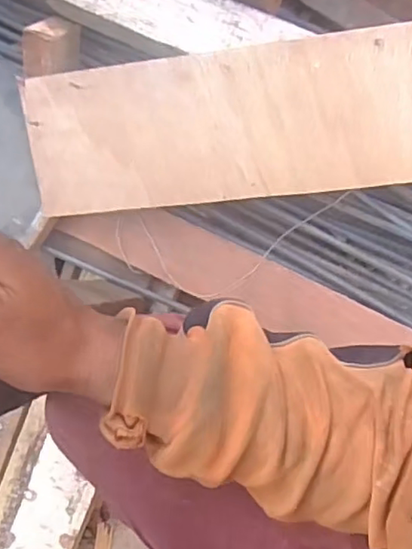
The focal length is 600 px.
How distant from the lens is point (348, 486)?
0.309m

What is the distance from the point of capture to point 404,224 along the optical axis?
596mm

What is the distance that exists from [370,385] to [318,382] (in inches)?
1.06

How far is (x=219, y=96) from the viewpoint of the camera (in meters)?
0.551

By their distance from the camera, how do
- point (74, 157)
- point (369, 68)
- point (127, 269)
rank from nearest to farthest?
point (369, 68)
point (74, 157)
point (127, 269)

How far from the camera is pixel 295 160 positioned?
0.560m

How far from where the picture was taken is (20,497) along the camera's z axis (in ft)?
2.373

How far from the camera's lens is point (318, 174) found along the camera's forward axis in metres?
0.560

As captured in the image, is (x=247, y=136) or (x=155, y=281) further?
(x=155, y=281)

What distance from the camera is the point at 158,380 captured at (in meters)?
0.292

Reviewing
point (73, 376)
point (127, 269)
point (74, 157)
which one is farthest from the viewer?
point (127, 269)

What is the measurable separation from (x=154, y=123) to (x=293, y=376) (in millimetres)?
331

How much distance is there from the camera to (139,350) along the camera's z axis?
29.1 centimetres

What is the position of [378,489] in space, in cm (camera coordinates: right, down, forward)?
(8.6, 10.7, 30.0)

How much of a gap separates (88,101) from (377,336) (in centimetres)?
36.2

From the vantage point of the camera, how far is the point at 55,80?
0.567 m

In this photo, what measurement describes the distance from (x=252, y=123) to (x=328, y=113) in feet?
0.225

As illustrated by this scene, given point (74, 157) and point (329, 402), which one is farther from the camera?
point (74, 157)

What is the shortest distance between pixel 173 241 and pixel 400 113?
0.843ft

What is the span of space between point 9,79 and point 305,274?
360mm

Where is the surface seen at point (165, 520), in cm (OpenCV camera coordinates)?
(-2.8, 17.2, 42.1)

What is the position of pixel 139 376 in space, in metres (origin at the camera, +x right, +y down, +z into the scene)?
(-0.032, 0.049, 0.288)

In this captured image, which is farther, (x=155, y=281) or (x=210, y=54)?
(x=155, y=281)
